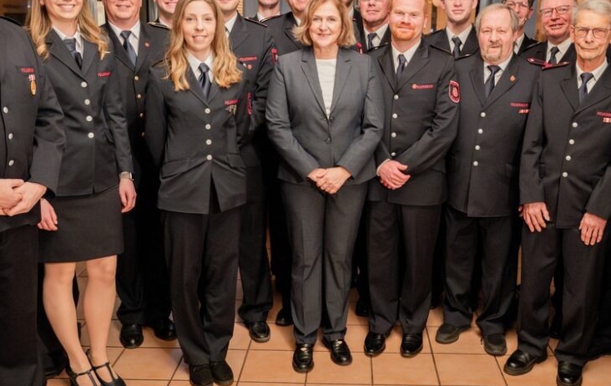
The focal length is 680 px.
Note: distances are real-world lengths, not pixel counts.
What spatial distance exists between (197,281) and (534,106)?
180 centimetres

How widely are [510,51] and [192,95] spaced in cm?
161

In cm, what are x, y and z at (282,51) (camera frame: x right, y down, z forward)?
(-13, -83, 399)

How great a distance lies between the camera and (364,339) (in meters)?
3.77

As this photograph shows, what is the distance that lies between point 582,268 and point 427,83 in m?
1.16

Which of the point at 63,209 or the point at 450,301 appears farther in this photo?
the point at 450,301

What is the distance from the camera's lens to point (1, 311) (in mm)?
2611

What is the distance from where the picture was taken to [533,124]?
3.23 meters

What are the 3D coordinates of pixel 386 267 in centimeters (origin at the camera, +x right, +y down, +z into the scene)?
(43, 40, 359)

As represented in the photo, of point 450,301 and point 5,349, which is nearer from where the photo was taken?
point 5,349

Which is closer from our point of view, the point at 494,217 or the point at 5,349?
the point at 5,349

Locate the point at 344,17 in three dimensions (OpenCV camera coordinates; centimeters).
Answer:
(19, -84, 326)

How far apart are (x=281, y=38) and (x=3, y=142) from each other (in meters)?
1.97

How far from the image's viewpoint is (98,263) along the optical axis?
310 centimetres

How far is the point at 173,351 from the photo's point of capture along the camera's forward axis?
12.0 ft

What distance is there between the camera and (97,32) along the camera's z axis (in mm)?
3038

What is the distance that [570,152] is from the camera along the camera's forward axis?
10.2 feet

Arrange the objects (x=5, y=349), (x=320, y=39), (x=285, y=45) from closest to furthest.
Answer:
(x=5, y=349)
(x=320, y=39)
(x=285, y=45)

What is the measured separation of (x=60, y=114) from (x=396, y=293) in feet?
6.37

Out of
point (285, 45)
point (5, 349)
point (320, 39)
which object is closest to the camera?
point (5, 349)

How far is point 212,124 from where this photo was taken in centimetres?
307

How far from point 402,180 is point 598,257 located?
985mm

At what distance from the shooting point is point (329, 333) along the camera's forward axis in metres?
3.55
